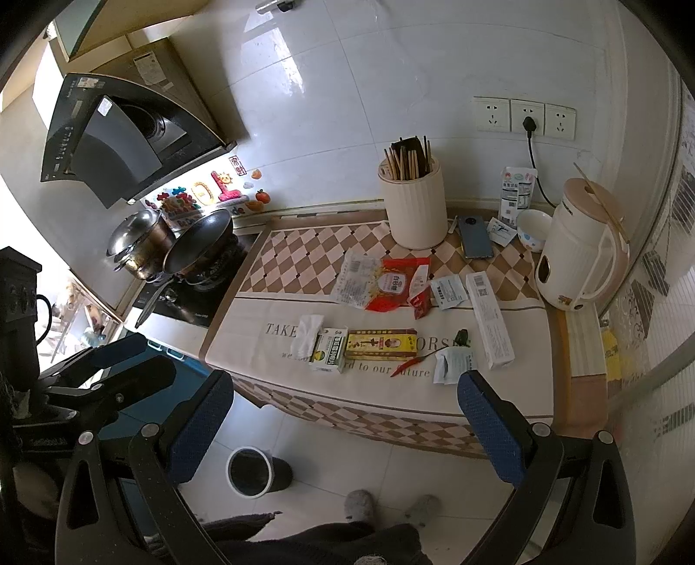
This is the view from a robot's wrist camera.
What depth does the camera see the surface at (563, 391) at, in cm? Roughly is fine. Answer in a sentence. The estimated depth of the surface at (563, 391) from the camera is 35 cm.
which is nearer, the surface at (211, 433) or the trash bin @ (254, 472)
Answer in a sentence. Looking at the surface at (211, 433) and the trash bin @ (254, 472), the camera sits closer to the surface at (211, 433).
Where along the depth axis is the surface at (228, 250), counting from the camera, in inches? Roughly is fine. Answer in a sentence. Along the camera's viewing axis, the surface at (228, 250) is 33 in out.
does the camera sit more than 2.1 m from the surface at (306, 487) no
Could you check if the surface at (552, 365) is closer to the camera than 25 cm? no
